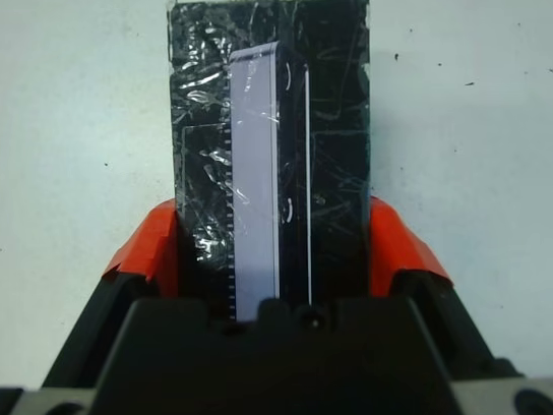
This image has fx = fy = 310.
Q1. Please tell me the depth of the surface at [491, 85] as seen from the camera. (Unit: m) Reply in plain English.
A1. The depth of the surface at [491, 85] is 0.130 meters.

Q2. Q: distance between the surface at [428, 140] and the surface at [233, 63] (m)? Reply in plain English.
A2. From the surface at [428, 140] to the surface at [233, 63] it is 0.081 meters.

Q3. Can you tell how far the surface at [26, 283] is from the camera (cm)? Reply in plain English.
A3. From where the picture was taken, the surface at [26, 283] is about 11.8 centimeters away.

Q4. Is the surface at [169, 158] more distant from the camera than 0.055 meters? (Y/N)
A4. Y

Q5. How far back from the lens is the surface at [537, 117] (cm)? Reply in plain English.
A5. The estimated depth of the surface at [537, 117] from the camera is 12.7 centimeters.

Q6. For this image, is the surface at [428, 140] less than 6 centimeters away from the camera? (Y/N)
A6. N

